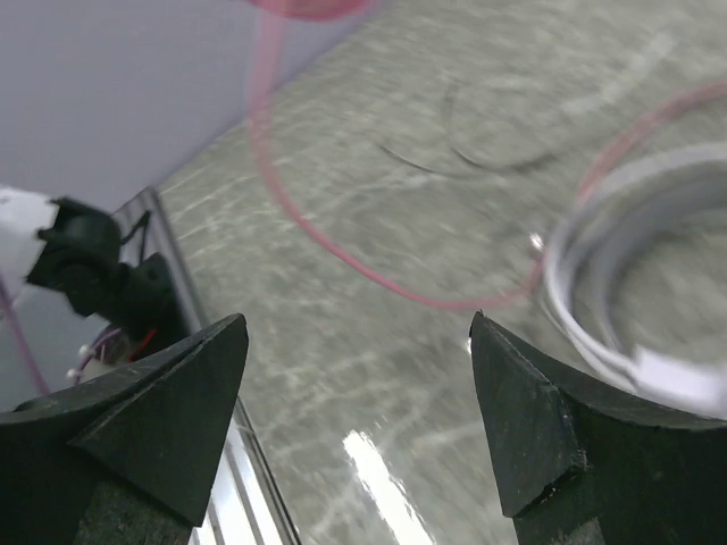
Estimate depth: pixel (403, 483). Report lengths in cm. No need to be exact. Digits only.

30

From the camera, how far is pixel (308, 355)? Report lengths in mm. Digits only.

396

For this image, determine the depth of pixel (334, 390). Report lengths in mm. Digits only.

364

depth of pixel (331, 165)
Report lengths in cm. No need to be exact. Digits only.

55

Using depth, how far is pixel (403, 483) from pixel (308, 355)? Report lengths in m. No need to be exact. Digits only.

0.14

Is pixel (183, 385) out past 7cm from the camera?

Yes.

